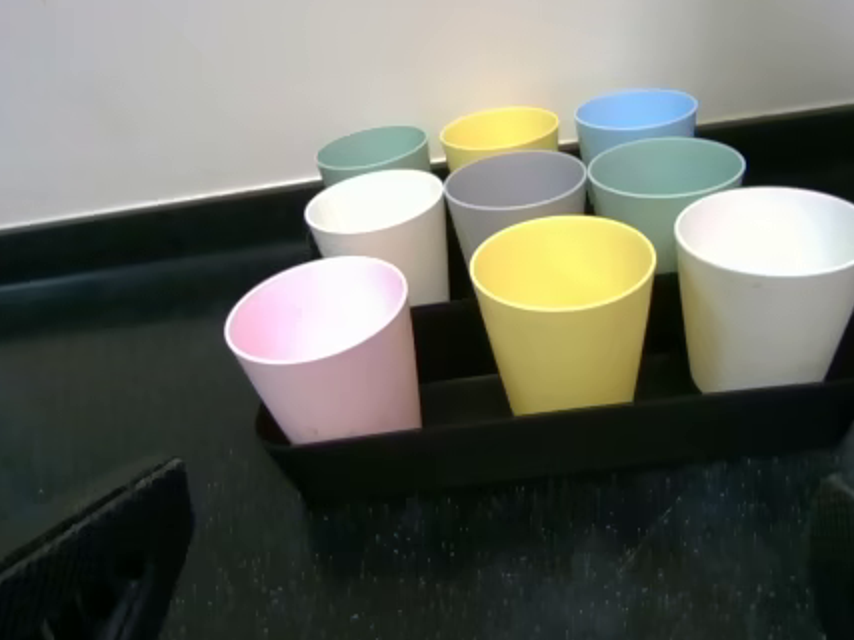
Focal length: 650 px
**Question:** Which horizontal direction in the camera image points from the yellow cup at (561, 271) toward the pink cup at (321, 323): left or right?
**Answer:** Left.

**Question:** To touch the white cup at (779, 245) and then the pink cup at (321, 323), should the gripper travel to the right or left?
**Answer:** Left.

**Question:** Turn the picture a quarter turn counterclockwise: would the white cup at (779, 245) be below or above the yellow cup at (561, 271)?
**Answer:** Above.

